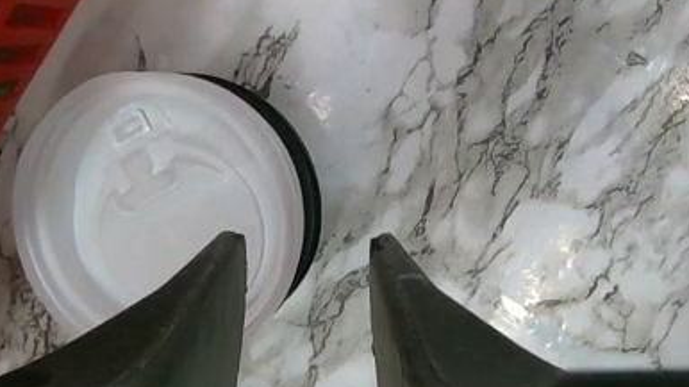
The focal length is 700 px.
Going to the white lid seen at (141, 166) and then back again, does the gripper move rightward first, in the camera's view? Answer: no
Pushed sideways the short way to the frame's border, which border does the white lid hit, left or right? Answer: left
